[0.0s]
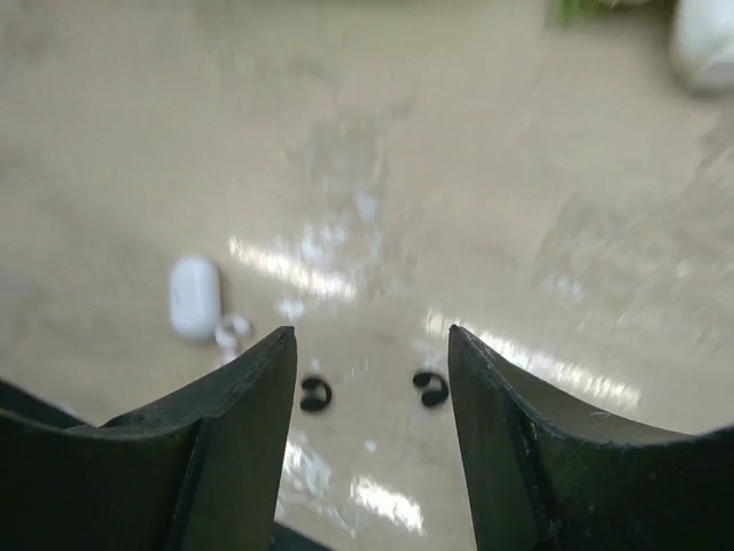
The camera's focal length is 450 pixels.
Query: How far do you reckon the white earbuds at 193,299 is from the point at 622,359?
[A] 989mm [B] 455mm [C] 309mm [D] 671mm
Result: C
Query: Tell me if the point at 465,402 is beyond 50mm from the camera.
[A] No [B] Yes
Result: B
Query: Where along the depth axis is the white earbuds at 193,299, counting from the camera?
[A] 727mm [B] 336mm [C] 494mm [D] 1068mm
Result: B
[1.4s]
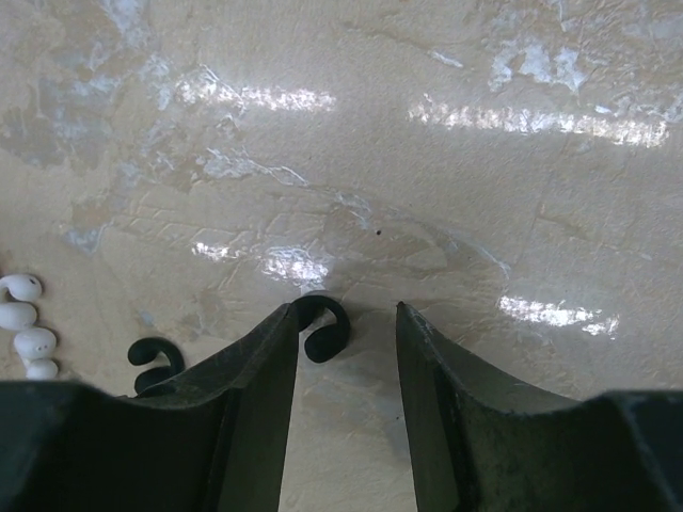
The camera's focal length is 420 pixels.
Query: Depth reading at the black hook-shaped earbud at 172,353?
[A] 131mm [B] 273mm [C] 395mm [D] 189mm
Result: D
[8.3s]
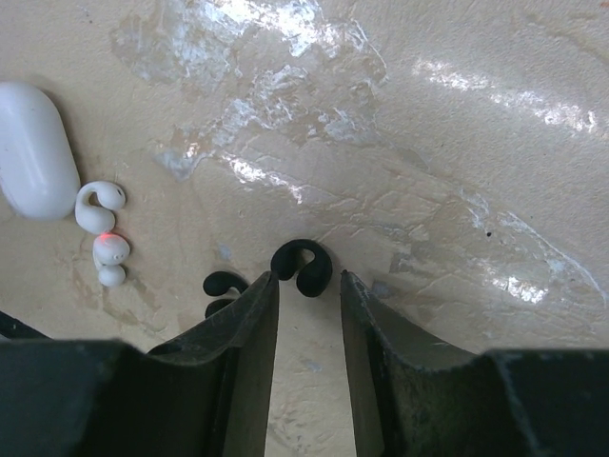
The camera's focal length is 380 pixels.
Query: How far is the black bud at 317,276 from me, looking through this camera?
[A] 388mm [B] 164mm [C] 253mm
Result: B
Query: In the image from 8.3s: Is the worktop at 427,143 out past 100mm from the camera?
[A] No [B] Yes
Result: B
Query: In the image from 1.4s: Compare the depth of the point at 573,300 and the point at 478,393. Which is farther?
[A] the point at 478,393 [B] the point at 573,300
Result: B
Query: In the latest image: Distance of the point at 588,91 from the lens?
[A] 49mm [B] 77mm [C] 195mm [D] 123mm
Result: D
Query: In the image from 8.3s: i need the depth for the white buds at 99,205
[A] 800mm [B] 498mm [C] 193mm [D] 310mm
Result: C
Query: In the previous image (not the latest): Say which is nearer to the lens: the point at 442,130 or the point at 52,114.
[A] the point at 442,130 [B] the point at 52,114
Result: A
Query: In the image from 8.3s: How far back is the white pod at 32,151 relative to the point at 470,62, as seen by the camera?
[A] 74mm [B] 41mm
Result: B
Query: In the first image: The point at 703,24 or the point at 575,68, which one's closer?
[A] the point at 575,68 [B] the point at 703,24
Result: B
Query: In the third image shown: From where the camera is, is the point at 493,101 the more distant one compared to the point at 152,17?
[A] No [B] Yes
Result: A
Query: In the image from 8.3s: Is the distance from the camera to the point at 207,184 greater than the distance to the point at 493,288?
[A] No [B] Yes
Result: B
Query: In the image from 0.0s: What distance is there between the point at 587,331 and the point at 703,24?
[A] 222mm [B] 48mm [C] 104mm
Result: A
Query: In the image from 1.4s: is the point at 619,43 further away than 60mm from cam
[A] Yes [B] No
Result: A
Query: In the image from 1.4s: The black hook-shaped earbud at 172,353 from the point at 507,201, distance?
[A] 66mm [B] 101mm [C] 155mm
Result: C
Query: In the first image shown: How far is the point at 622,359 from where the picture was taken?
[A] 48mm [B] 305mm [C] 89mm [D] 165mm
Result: B
